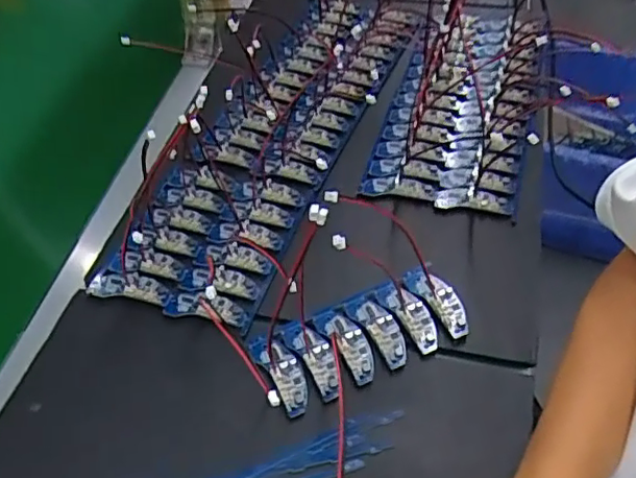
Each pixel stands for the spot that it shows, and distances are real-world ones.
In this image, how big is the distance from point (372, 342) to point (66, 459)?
0.225 meters

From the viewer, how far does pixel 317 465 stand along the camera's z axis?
1.338 ft

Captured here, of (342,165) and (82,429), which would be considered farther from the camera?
(342,165)

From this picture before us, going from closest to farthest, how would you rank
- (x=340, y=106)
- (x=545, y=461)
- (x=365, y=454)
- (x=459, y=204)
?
(x=545, y=461), (x=365, y=454), (x=459, y=204), (x=340, y=106)

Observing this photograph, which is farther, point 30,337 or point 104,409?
point 30,337

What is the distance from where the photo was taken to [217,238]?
53.3 centimetres

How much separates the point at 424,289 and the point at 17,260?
750 millimetres

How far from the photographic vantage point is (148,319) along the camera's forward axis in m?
0.485

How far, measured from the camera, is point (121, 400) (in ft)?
1.460

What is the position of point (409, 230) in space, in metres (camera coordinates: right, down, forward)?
(0.079, -0.008, 0.536)

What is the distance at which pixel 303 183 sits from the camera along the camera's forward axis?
569 mm

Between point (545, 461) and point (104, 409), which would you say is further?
point (104, 409)

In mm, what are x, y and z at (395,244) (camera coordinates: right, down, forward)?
(67, 5, 532)

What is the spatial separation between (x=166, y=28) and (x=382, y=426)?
3.539 feet

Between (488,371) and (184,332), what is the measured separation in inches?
9.05

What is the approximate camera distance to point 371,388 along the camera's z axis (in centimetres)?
43.7

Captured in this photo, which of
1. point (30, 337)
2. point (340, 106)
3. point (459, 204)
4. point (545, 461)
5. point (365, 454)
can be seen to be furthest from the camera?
point (340, 106)

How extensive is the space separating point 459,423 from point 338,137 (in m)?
0.300

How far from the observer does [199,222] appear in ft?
1.782

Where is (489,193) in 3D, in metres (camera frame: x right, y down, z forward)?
(0.148, -0.039, 0.537)

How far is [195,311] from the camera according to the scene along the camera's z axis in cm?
48.3

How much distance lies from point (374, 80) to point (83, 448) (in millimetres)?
456

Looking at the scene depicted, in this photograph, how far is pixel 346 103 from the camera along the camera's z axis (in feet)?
2.089
